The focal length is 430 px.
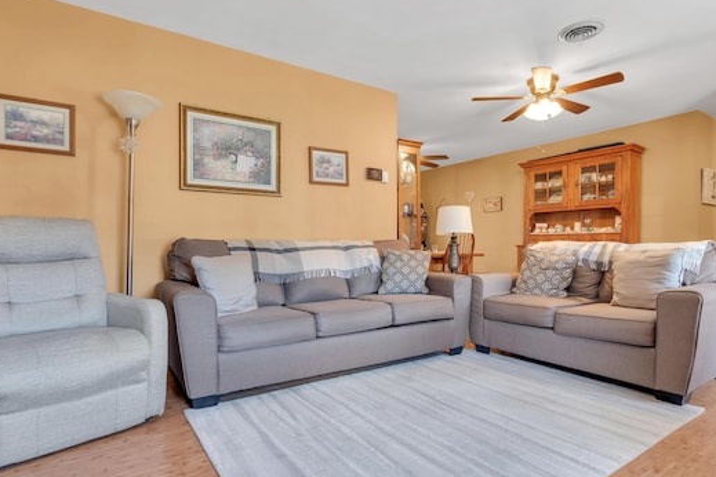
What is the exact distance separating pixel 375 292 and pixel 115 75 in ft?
7.91

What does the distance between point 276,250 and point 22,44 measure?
1.97 metres

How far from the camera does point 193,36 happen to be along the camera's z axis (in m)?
3.31

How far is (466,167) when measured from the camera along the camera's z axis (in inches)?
310

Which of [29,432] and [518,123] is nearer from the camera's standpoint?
[29,432]

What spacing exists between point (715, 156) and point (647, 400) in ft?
14.0

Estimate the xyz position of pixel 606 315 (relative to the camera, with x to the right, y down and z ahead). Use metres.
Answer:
(1.53, 0.47, 2.55)

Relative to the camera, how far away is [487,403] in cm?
226

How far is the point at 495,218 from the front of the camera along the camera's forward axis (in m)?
7.23

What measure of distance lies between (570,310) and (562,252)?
2.55 feet

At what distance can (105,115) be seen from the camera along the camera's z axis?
2967 millimetres

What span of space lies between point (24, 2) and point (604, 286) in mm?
4283

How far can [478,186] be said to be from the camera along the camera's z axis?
7606 millimetres

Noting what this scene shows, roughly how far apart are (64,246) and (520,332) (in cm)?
291

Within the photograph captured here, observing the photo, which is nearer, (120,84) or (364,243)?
(120,84)

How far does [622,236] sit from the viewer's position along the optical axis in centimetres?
527

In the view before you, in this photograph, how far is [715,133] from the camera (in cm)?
501

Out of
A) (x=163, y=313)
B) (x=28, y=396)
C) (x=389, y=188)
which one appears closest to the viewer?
(x=28, y=396)

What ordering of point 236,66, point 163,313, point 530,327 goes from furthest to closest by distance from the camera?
1. point 236,66
2. point 530,327
3. point 163,313

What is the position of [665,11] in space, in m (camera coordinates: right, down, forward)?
(2.04, -1.50, 2.80)

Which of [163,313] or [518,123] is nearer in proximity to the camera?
[163,313]

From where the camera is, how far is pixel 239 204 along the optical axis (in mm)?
3484

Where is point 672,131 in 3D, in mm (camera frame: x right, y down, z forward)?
(3790, -1282, 5032)
